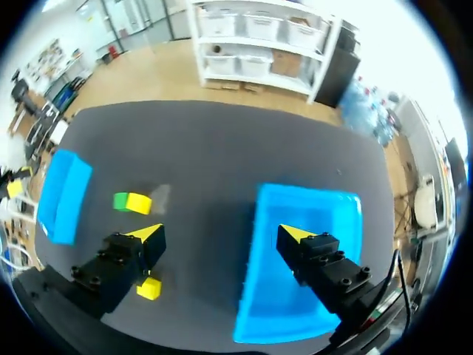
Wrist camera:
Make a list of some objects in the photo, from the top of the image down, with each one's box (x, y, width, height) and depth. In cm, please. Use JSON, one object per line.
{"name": "white shelving unit", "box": [186, 0, 155, 104], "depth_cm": 117.5}
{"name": "white storage bin", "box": [239, 47, 34, 30], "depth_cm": 106.3}
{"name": "cardboard box", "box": [270, 50, 32, 28], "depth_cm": 110.3}
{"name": "white storage bin", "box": [205, 55, 31, 20], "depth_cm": 114.1}
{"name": "cardboard box", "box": [244, 83, 20, 11], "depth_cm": 130.9}
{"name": "green cube", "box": [113, 192, 16, 20], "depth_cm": 23.2}
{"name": "yellow cube", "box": [126, 192, 26, 22], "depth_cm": 23.3}
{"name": "yellow cube", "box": [137, 277, 25, 23], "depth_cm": 17.3}

